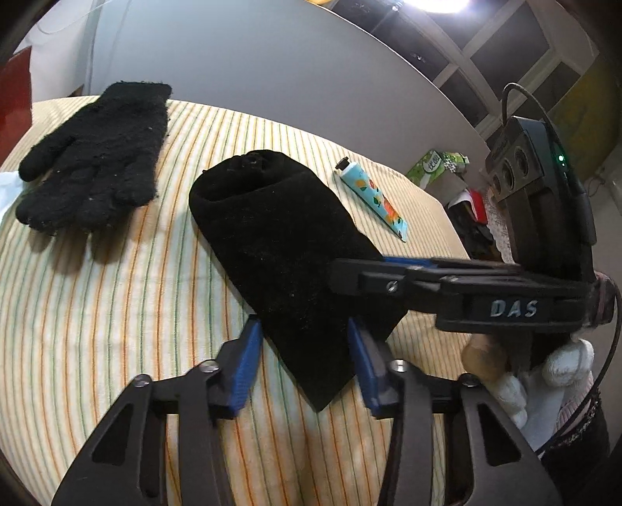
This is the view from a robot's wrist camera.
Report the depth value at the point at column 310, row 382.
Approx. 115 mm.
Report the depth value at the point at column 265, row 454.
Approx. 90 mm.
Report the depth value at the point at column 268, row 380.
Approx. 114 mm.
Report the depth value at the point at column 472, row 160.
Approx. 794 mm.
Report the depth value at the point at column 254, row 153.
Approx. 145 mm.
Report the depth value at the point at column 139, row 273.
Approx. 107 mm.
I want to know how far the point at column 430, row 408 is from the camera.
Approx. 54 mm.
